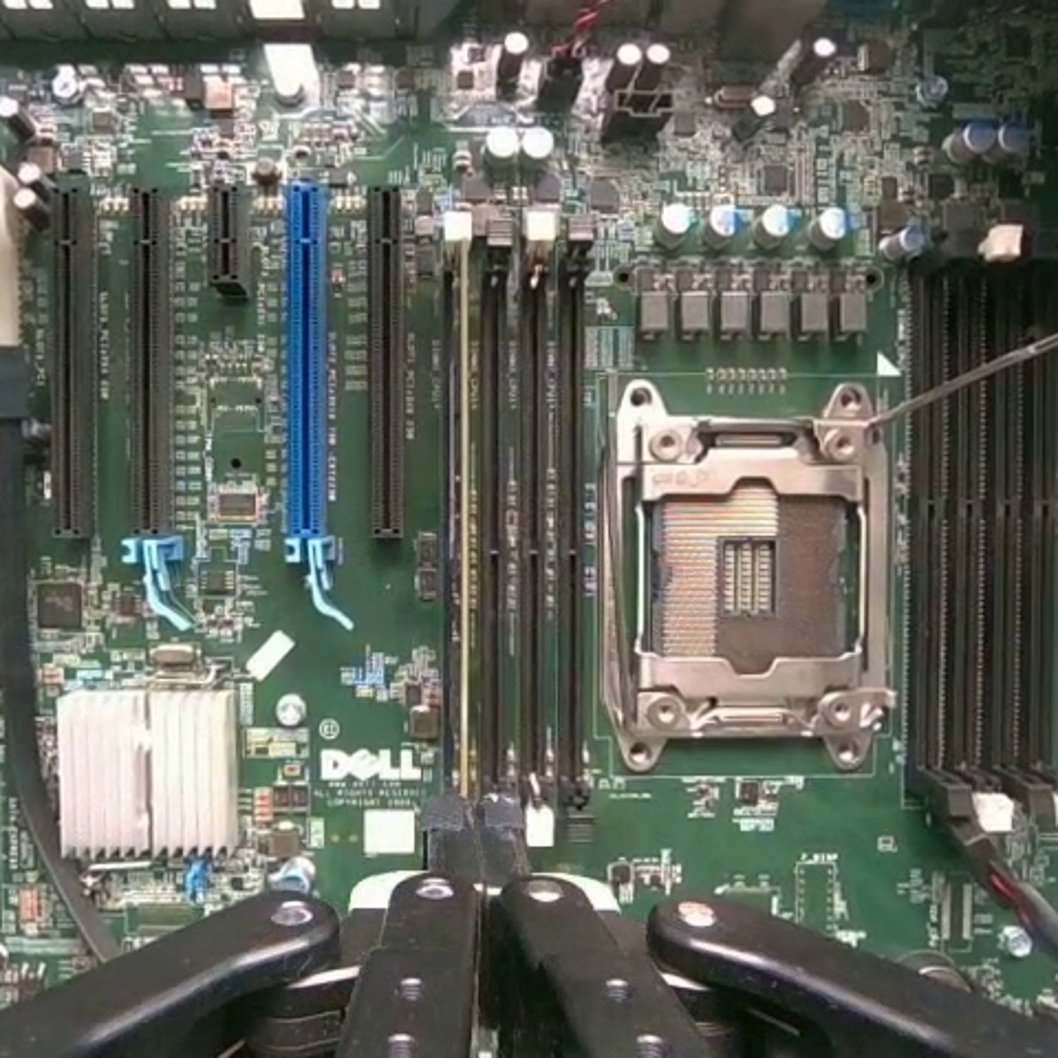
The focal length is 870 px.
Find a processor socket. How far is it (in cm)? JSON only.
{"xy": [743, 527], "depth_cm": 22.7}
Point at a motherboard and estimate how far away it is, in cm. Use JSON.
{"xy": [347, 247], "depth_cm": 22.9}
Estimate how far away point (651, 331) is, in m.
0.226
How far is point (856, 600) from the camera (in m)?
0.229
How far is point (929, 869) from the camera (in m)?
0.232
